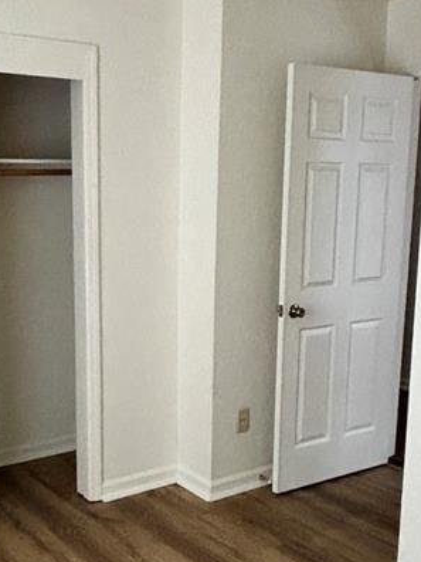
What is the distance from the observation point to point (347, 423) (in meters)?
3.81

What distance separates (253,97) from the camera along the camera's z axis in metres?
3.40

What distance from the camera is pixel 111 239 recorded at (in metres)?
3.31

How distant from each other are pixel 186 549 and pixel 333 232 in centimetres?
162

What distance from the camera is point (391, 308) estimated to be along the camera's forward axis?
391 centimetres

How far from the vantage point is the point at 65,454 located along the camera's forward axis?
404cm

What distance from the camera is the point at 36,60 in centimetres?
301

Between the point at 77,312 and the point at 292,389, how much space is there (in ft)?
3.58

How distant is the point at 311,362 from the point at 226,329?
0.47m

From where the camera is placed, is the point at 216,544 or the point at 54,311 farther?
the point at 54,311

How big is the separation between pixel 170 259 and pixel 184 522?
48.7 inches

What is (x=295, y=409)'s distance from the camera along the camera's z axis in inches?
140

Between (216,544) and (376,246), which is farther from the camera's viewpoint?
(376,246)

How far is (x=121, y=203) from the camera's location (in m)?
3.33

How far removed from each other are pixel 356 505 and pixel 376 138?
1.76m

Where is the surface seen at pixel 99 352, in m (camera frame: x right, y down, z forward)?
(-0.51, 0.33, 3.35)

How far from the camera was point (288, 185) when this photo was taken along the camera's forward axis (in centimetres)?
336

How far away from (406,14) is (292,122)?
0.99m

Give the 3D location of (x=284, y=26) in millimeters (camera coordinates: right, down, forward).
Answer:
(329, -1157, 3476)

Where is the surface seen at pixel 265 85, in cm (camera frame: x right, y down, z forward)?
(25, -88, 344)
